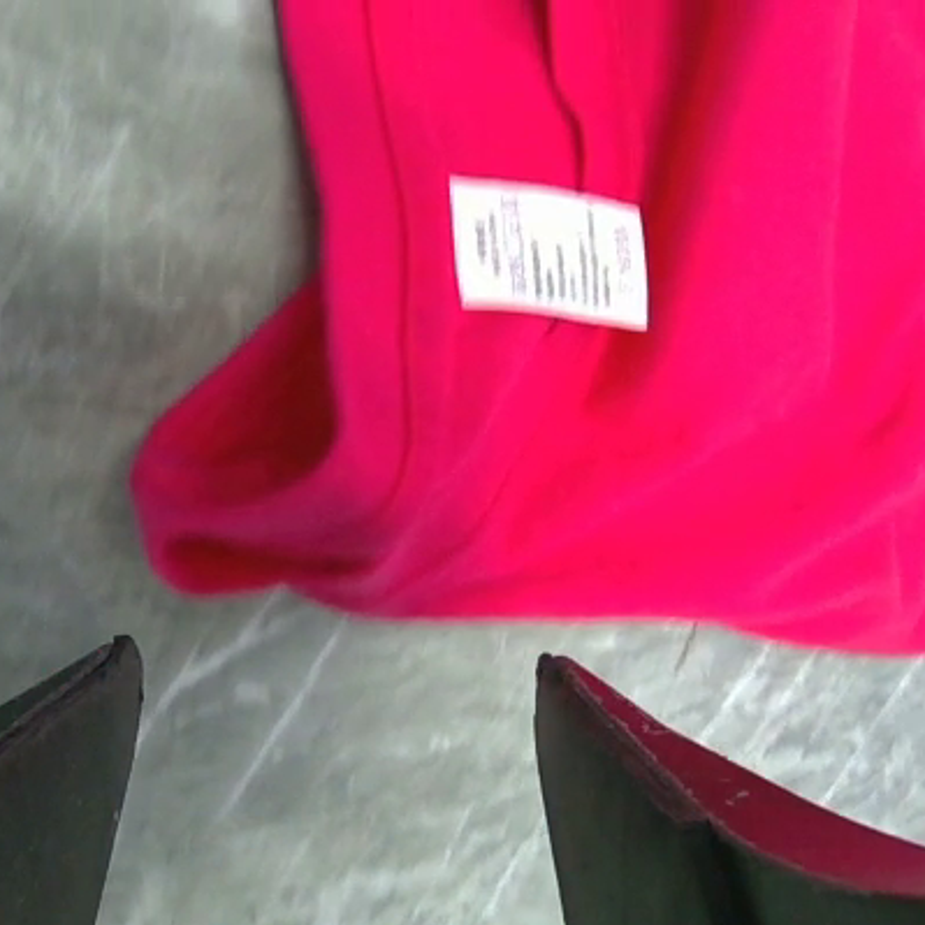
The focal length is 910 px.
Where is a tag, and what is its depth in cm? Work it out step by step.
Location: (552, 253)
Endpoints: (540, 313), (556, 191)
Size in pixels = sqrt((556 - 540)**2 + (313 - 191)**2) = 123 px
Real size ~ 2.5 cm
Distance from the camera = focal length * real size / size in pixels = 910 * 2.5 / 123 = 18.5 cm
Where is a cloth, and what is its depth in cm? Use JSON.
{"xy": [847, 446], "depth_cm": 25.3}
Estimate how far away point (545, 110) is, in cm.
17.7
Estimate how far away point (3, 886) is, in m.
0.10
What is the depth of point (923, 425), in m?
0.26
